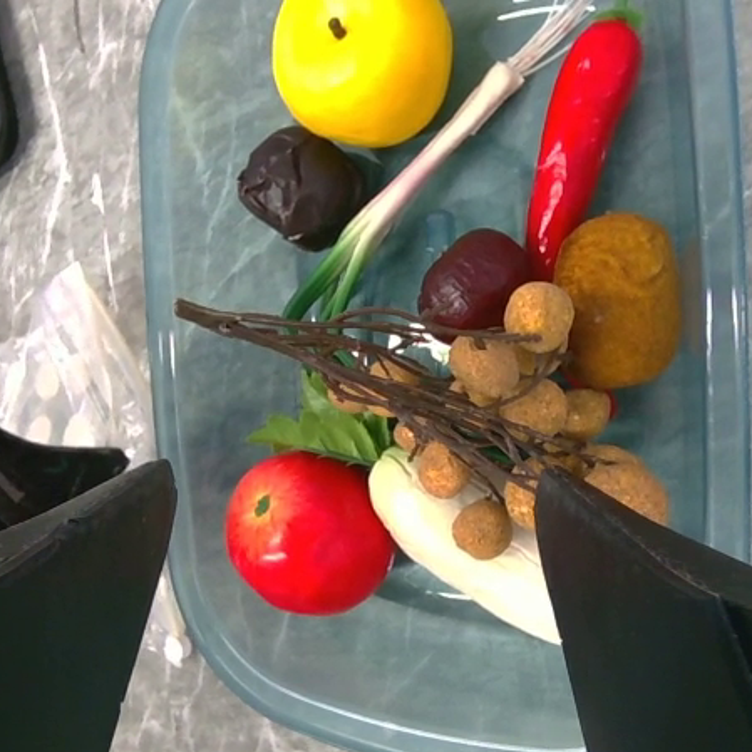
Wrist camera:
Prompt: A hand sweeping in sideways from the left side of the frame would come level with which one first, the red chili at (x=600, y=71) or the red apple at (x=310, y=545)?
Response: the red apple

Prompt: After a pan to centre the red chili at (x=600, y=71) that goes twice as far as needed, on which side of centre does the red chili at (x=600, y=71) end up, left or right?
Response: left

